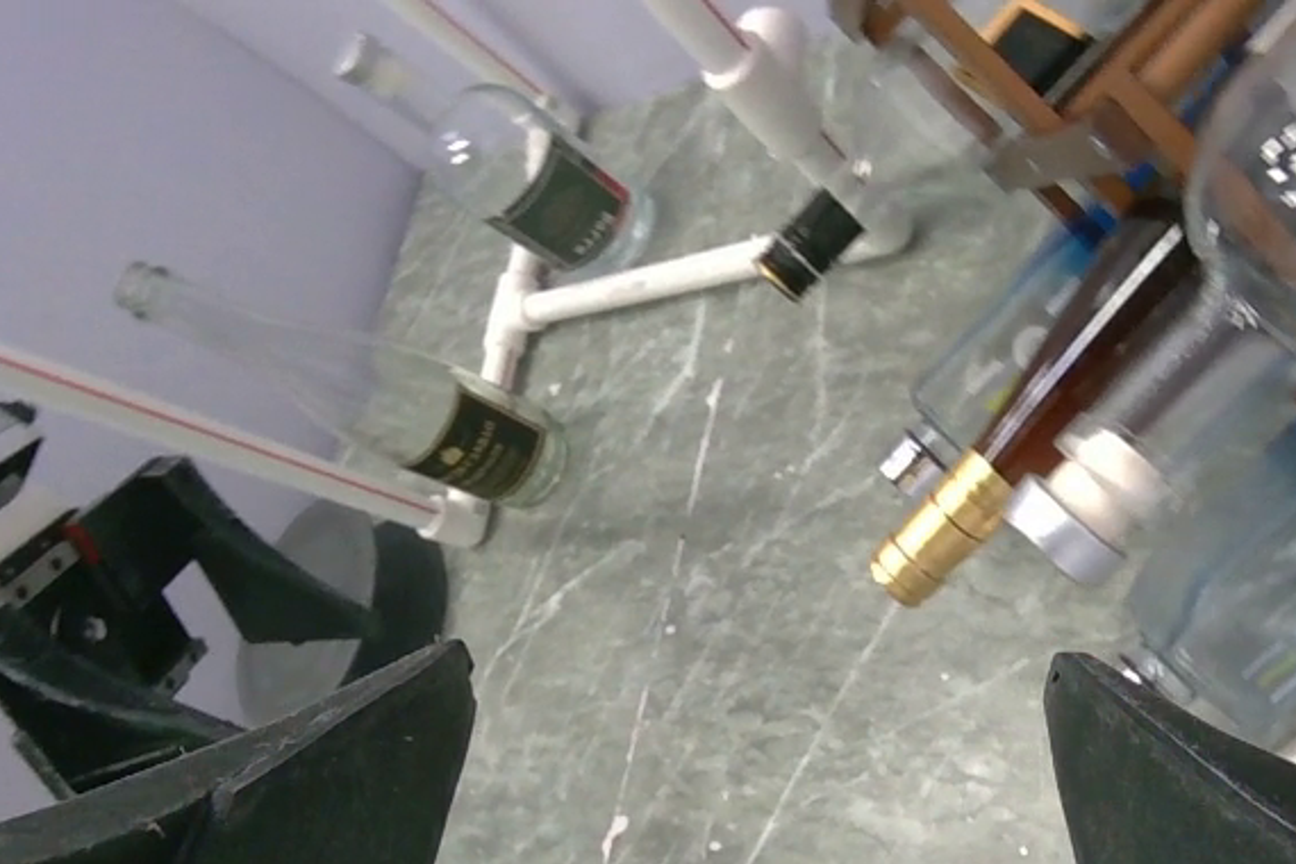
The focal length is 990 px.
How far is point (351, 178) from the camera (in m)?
1.015
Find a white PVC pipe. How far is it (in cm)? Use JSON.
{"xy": [114, 410], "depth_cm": 58.0}
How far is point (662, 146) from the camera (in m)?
0.802
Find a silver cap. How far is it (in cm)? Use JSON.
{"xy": [1040, 517], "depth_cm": 24.8}
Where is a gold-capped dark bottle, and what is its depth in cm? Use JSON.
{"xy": [1140, 273], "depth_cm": 34.1}
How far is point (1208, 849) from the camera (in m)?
0.089
